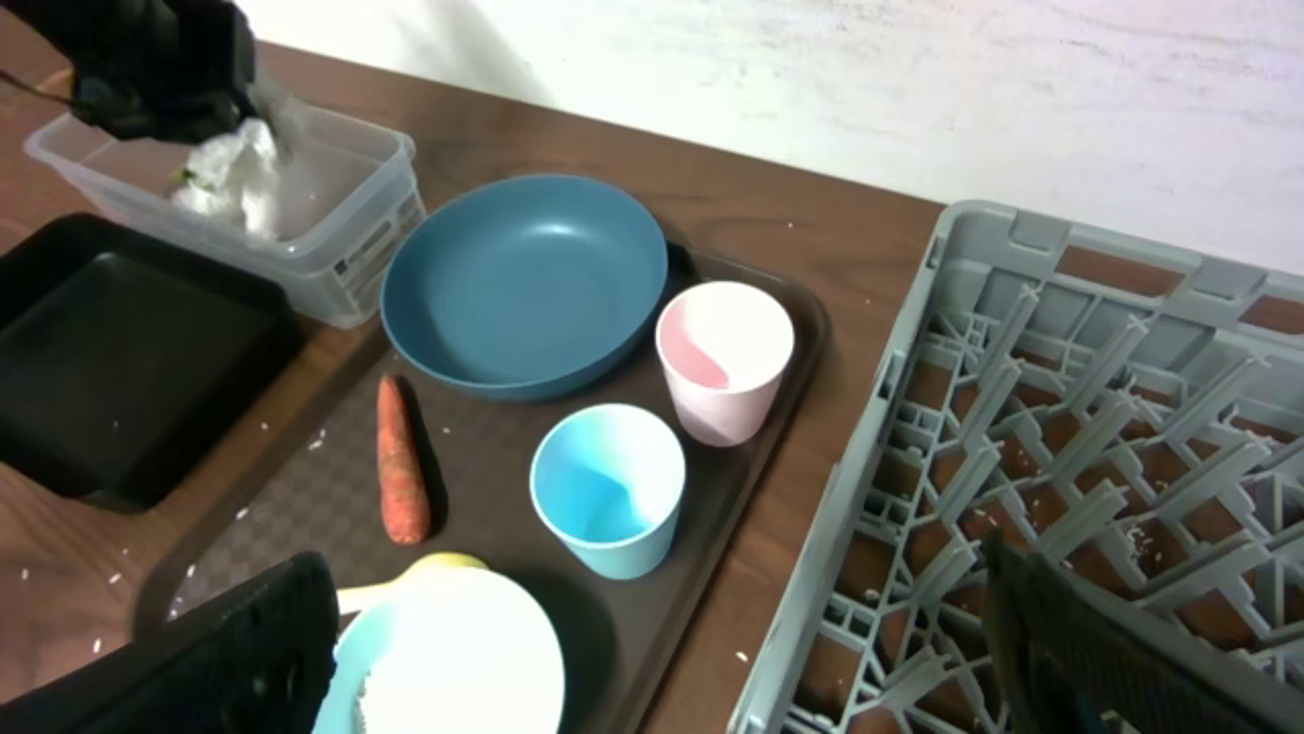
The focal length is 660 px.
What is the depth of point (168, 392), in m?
0.483
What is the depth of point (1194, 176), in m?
0.435
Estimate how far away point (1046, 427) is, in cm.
40.1
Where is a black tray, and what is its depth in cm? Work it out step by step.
Location: (151, 337)
Edges: (76, 498), (171, 246)
Size in the image = √((171 - 76)² + (498 - 246)²) = 269 px
True size ≈ 20.6 cm
Distance from the camera = focal length · true size / size in the image = 660 · 20.6 / 269 = 50.5 cm
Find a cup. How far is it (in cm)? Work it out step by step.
Location: (726, 337)
Edges: (709, 284), (753, 432)
Size in the image = √((753 - 709)² + (432 - 284)²) = 154 px
True size ≈ 9.1 cm
Distance from the camera = focal length · true size / size in the image = 660 · 9.1 / 154 = 39.0 cm
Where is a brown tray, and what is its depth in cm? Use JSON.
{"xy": [314, 510], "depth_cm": 41.7}
